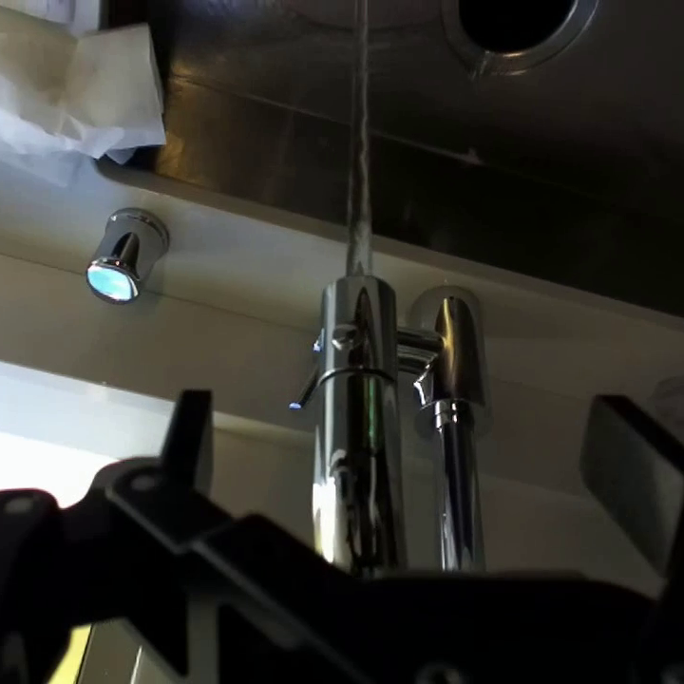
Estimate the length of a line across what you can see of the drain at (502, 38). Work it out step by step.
True span ≈ 10.0 cm
Endpoints: (447, 38), (575, 38)
Apparent span = 575 − 447 = 128 px
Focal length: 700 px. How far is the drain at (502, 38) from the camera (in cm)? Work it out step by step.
Distance = focal length × true span / apparent span = 700 × 10.0 / 128 = 54.7 cm
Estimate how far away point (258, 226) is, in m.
0.505
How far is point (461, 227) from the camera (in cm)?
57.1
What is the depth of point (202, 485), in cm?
13.9
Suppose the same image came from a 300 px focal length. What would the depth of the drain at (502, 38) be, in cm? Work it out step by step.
Distance = focal length × true span / apparent span = 300 × 10.0 / 128 = 23.4 cm
